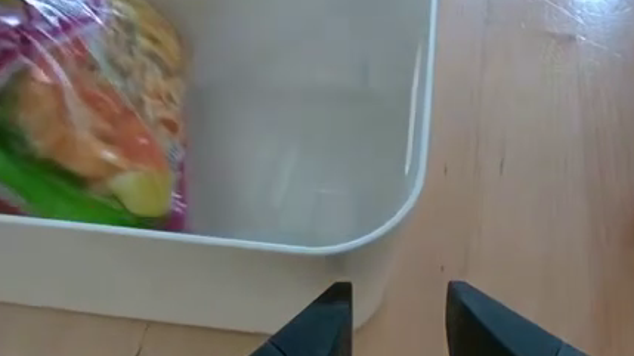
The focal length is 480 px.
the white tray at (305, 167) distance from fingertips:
113 mm
